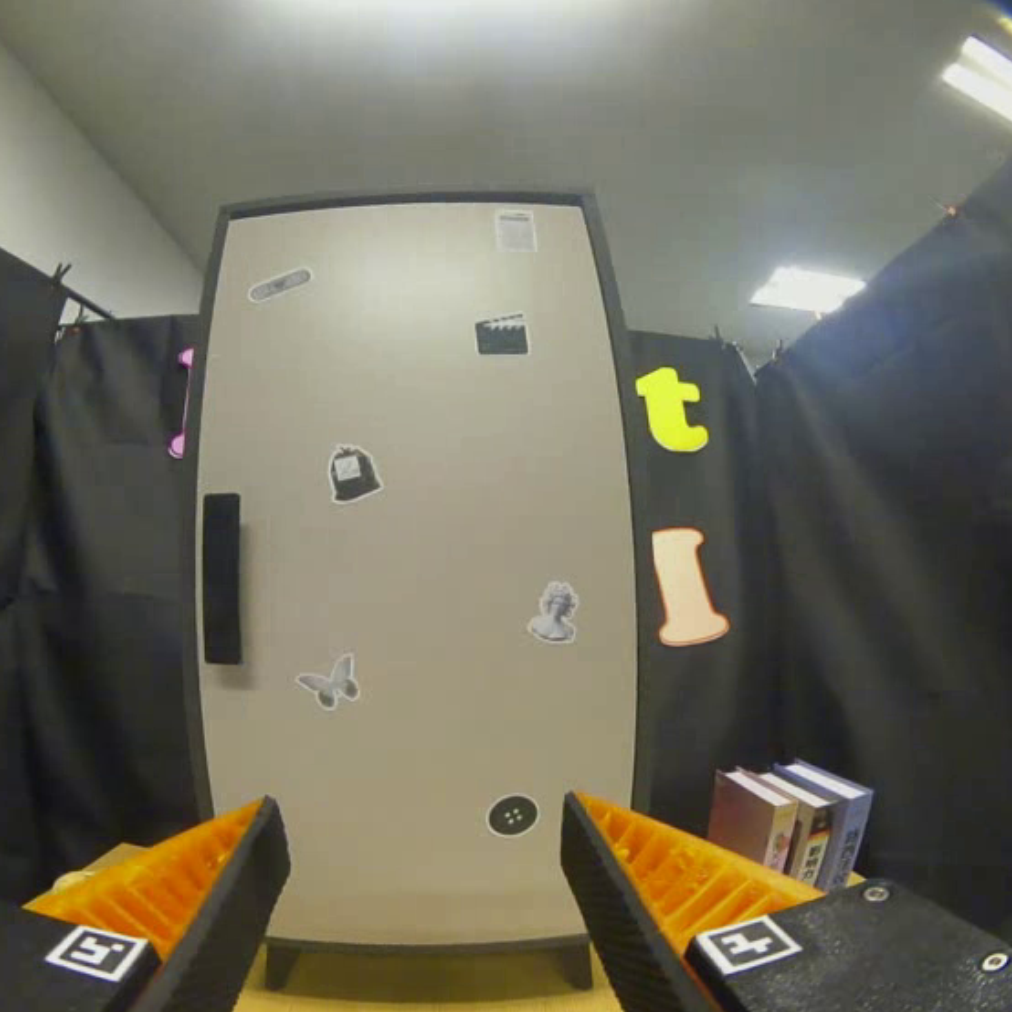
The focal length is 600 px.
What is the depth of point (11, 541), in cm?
94.9
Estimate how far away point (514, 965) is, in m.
0.527
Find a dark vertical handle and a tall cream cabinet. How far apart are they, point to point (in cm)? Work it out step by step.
Dark vertical handle: pixel (220, 579), depth ≈ 45.2 cm
Tall cream cabinet: pixel (417, 574), depth ≈ 46.2 cm
Difference in the image plane ≈ 15.6 cm
Depth difference = 46.2 - 45.2 = 1.0 cm
Total distance = √(difference in the image plane² + depth difference²) = √(15.6² + 1.0²) = 15.6 cm
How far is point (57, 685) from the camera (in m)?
0.930
